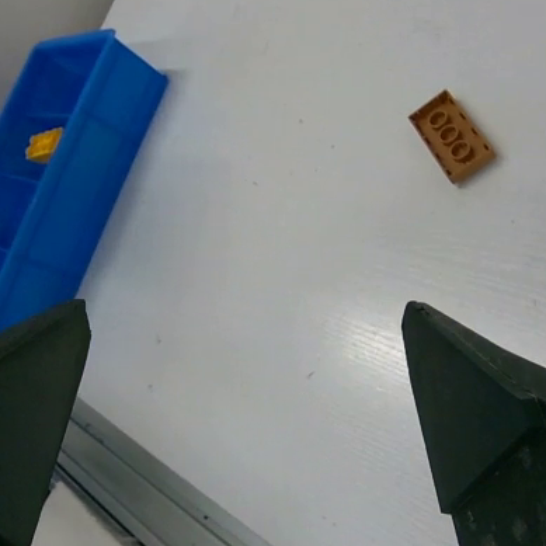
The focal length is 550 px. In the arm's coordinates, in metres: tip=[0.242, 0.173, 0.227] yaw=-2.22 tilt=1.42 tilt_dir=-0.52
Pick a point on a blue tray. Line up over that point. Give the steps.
Blue tray: at (25, 226)
Spot straight below the gripper: (497, 430)
Gap right in the image ≈ -0.377 m
Gap up in the image ≈ 0.215 m
Image right, in the arm's axes = (cos(yaw), sin(yaw)) = (cos(-2.22), sin(-2.22)) = (-0.605, -0.797)
Image up, in the arm's axes = (-sin(yaw), cos(yaw)) = (0.797, -0.605)
Move = gap right * image right + gap up * image up = -0.377 * (-0.605, -0.797) + 0.215 * (0.797, -0.605) = (0.399, 0.170) m
New position = tip + move = (0.242, 0.173) + (0.399, 0.170) = (0.641, 0.343) m
Length of the move = sqrt(0.399^2 + 0.170^2) = 0.434 m
Already lined up (within 0.02 m)? 0.434 >= 0.02, so no
